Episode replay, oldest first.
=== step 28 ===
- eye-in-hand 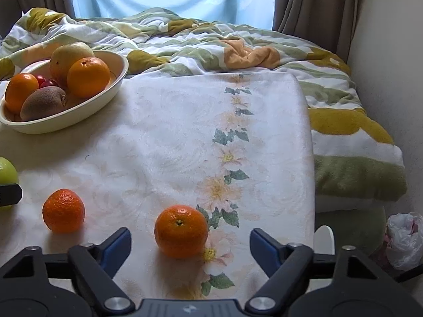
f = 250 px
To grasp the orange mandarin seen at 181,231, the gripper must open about 0.036 m.
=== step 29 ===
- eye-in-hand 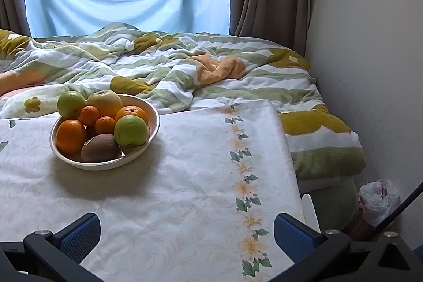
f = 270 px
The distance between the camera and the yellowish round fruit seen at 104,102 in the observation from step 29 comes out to 0.461 m.
